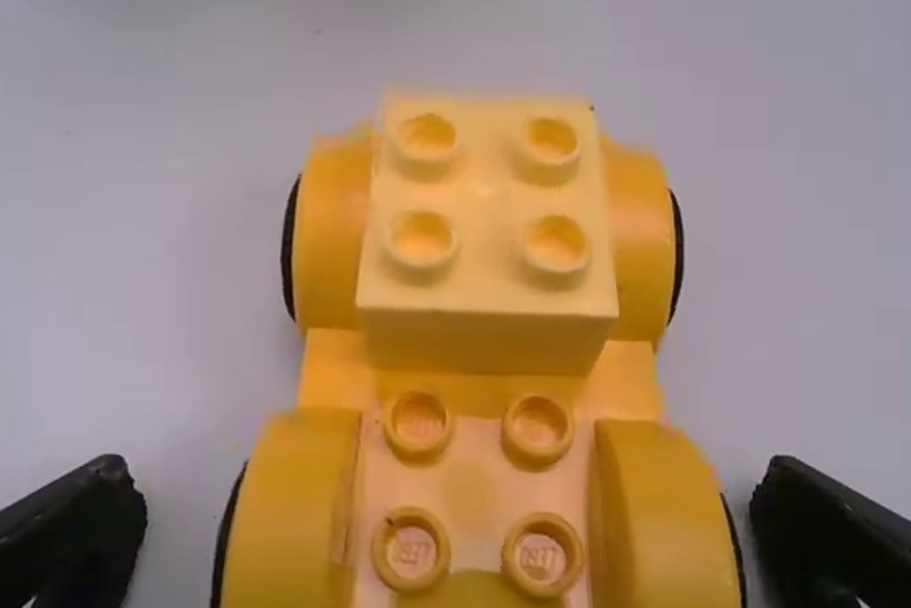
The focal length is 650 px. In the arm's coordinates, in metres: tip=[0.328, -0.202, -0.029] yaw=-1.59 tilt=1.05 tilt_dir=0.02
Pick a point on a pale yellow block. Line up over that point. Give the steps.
Pale yellow block: pixel (486, 238)
Spot straight below the gripper: (444, 495)
Offset right in the picture ≈ 0.009 m
Offset up in the picture ≈ 0.024 m
Picture right, in the arm's axes = (cos(yaw), sin(yaw)) = (cos(-1.59), sin(-1.59)) = (-0.019, -1.000)
Picture up, in the arm's axes = (-sin(yaw), cos(yaw)) = (1.000, -0.019)
Move = offset right * picture right + offset up * picture up = 0.009 * (-0.019, -1.000) + 0.024 * (1.000, -0.019) = (0.024, -0.009) m
New position = tip + move = (0.328, -0.202) + (0.024, -0.009) = (0.352, -0.211) m
Distance to move = sqrt(0.024^2 + (-0.009)^2) = 0.026 m
Lined up before the move (within 0.02 m)? 0.026 >= 0.02, so no
